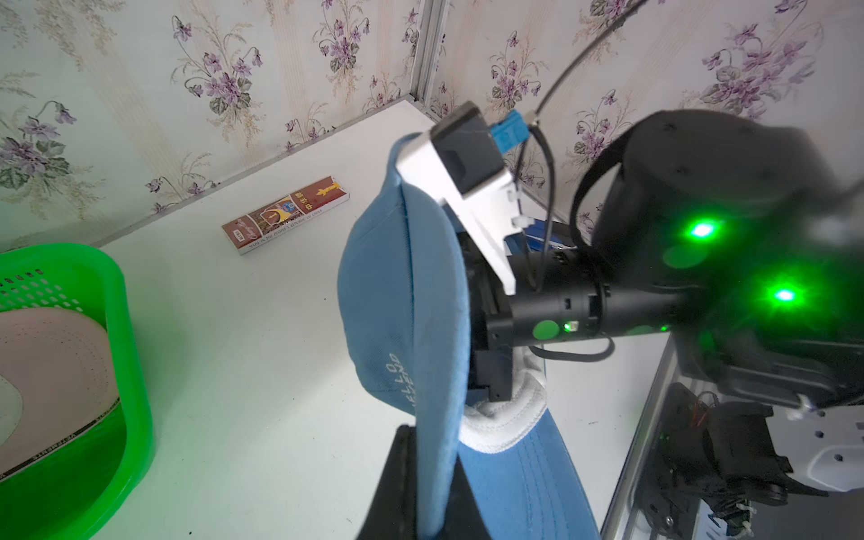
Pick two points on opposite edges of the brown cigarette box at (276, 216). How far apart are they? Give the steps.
Actual size ≈ 18.4 cm
Edge pixels: (230, 240), (339, 186)
Apparent size = √((339 − 230)² + (240 − 186)²) = 122 px
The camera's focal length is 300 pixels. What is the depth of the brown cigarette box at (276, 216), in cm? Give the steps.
Distance = focal length × actual size / apparent size = 300 × 18.4 / 122 = 45.2 cm
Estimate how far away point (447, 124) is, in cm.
13.2
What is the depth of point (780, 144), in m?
0.126
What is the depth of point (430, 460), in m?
0.067
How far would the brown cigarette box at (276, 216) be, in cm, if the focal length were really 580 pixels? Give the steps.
Distance = focal length × actual size / apparent size = 580 × 18.4 / 122 = 87.5 cm
